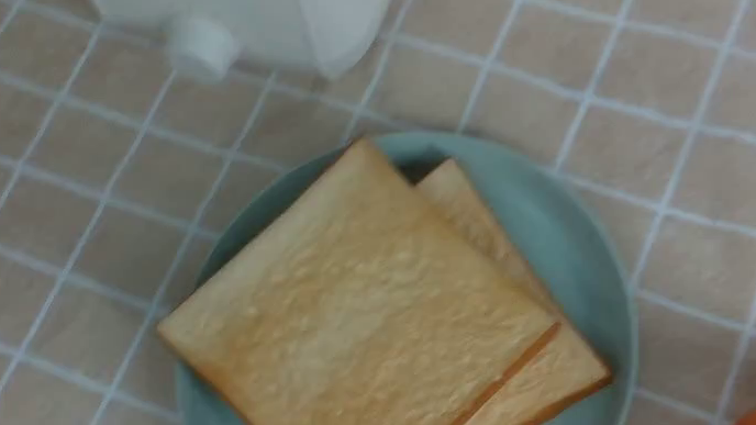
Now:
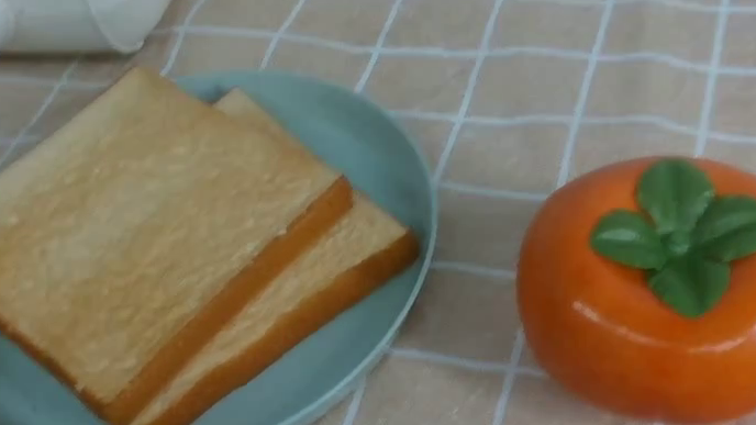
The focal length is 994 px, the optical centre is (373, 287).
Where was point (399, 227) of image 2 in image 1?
[600, 367]
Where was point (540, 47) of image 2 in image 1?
[755, 133]
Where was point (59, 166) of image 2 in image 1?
[291, 253]
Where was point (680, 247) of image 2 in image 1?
out of view
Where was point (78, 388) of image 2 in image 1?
out of view
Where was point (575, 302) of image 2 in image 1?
out of view
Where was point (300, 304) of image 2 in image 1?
out of view
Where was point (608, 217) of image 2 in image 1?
out of view
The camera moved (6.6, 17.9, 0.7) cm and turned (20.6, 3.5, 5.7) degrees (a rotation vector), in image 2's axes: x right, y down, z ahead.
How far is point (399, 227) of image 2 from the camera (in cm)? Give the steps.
Same point in image 1: (600, 367)
Lens distortion: small
Without the rotation = (600, 367) rotated by (-20.6, -3.5, -5.7) degrees = (581, 727)
Disparity in y = 727 - 227 = 500 px
Pixels from centre = 727 - 287 = 440 px
Depth = (focal length * move down - pixels from centre * move ahead) / disparity = (994 * 17.9 - 440 * 0.7) / 500 = (17792.6 - 308) / 500 = 17484.6 / 500 = 35.0 cm
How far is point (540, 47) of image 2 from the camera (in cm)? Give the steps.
Same point in image 1: (755, 133)
Lens distortion: small
Without the rotation = (755, 133) rotated by (-20.6, -3.5, -5.7) degrees = (688, 459)
Disparity in y = 459 - 47 = 412 px
Pixels from centre = 459 - 287 = 172 px
Depth = (focal length * move down - pixels from centre * move ahead) / disparity = (994 * 17.9 - 172 * 0.7) / 412 = (17792.6 - 120.4) / 412 = 17672.2 / 412 = 42.9 cm
